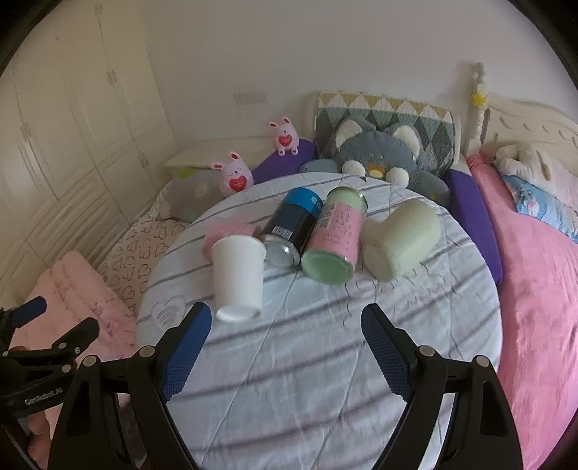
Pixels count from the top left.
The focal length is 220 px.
- Wider than 3 cm? I mean the white paper cup at 237,255.
- yes
- Depth reading at the striped white cloth at 289,387 (cm)?
- 19.5 cm
- What's the overall length of the white paper cup at 237,255 (cm)?
- 10.0 cm
- what depth is the blue can at 285,234 at
In cm, please.
- 27.1 cm
